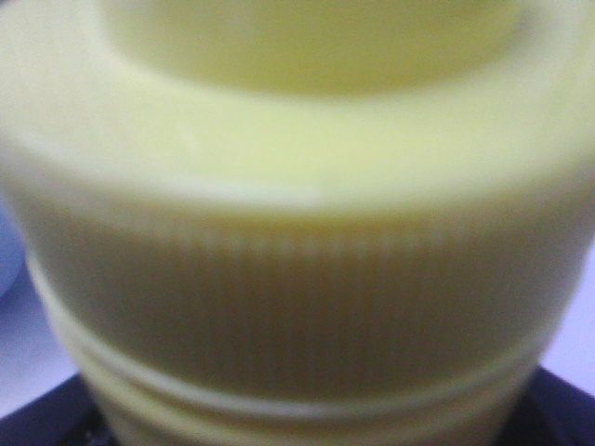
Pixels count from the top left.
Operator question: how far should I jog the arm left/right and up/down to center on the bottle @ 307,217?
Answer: right: 0.1 in, up: 0.2 in
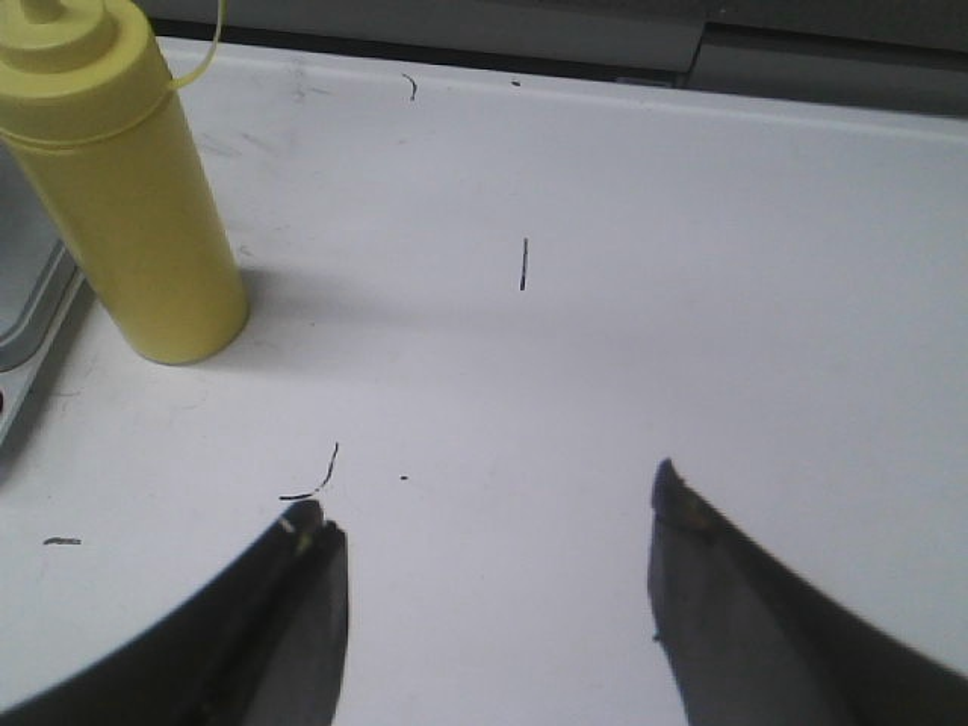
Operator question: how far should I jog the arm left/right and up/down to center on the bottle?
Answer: left: 5.3 in, up: 1.9 in
